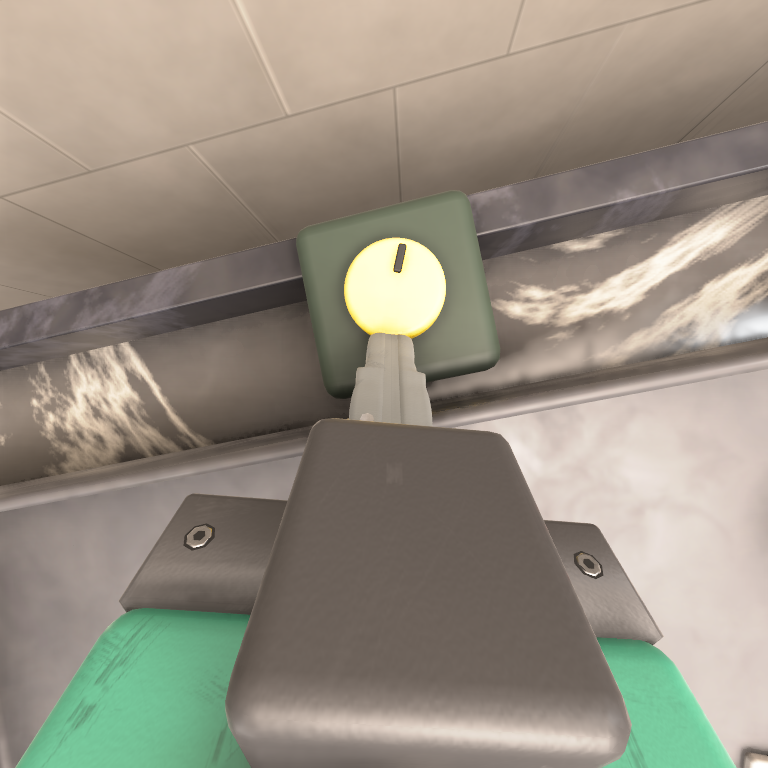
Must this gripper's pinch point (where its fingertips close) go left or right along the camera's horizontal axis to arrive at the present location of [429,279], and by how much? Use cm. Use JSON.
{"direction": "right", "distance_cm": 2.0}

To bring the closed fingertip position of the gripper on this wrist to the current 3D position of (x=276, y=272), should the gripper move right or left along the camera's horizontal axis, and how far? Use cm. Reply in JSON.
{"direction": "left", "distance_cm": 6.7}

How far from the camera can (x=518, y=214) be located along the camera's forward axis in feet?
0.60

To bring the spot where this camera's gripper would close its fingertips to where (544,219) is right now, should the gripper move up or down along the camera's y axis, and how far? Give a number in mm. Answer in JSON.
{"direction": "up", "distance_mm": 73}

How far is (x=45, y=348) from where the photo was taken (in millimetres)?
225

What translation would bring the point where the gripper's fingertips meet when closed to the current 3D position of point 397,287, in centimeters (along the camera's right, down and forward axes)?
(0.4, -3.0, -0.5)

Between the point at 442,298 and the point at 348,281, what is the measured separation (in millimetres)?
48

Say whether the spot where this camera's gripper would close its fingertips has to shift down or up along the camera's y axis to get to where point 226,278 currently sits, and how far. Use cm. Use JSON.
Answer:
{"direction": "up", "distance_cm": 4.5}

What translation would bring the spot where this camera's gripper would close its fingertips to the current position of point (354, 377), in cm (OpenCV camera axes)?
(-1.9, 1.5, 0.7)

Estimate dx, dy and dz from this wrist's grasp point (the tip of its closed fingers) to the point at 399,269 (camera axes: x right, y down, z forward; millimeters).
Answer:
(5, -38, -8)

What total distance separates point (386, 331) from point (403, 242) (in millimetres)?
45

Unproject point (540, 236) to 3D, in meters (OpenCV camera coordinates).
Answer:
(0.097, -0.092, 0.203)

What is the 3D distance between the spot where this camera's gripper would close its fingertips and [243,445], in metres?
0.10

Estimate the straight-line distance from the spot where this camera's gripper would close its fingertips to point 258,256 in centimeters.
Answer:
10.0

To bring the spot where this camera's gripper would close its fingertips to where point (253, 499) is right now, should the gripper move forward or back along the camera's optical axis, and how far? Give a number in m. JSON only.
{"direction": "back", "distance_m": 0.105}

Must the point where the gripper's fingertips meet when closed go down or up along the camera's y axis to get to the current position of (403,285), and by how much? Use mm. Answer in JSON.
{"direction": "up", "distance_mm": 31}

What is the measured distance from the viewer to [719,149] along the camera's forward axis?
0.17 m

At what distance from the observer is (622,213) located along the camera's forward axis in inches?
7.58

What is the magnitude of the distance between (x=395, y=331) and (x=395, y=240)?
45 mm

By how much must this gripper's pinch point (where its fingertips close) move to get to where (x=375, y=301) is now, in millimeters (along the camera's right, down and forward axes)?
(-7, -23, -4)
